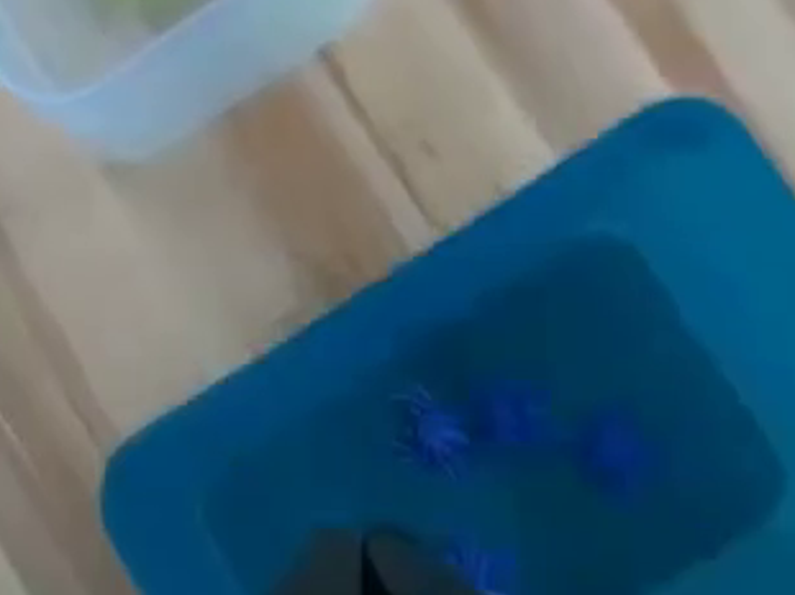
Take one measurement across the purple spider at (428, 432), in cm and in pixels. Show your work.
True size ≈ 2.7 cm
Opposite edges: (395, 407), (464, 460)
Apparent size = √((464 − 395)² + (460 − 407)²) = 87 px
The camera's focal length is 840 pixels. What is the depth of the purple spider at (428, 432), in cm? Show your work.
Distance = focal length × true size ÷ apparent size = 840 × 2.7 ÷ 87 = 26.1 cm
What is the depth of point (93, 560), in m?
0.27
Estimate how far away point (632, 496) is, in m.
0.26
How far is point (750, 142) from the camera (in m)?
0.20
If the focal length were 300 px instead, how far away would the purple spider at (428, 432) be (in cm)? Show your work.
Distance = focal length × true size ÷ apparent size = 300 × 2.7 ÷ 87 = 9.3 cm
